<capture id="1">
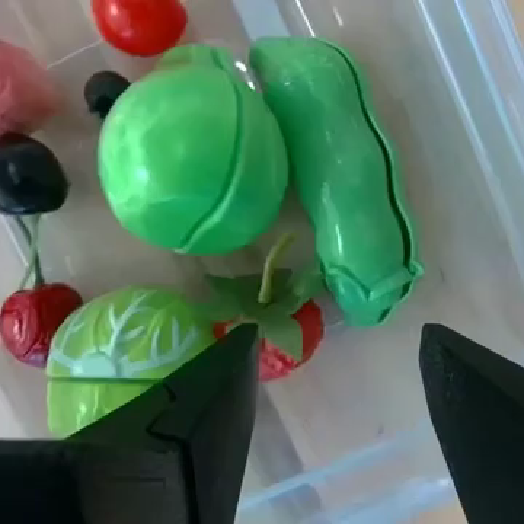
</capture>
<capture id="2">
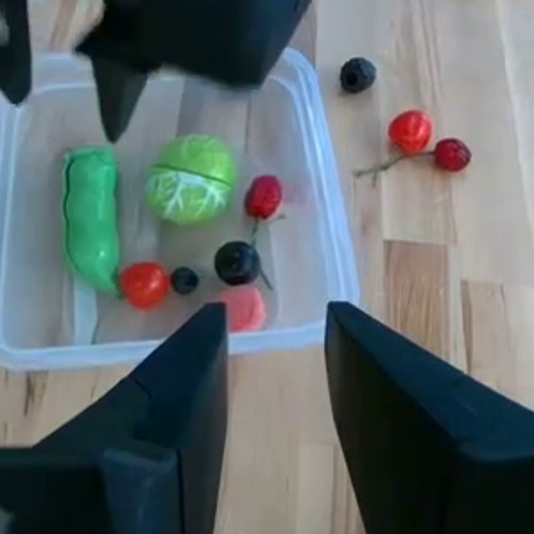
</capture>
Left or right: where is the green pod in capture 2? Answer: left
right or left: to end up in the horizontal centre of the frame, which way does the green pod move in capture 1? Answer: left
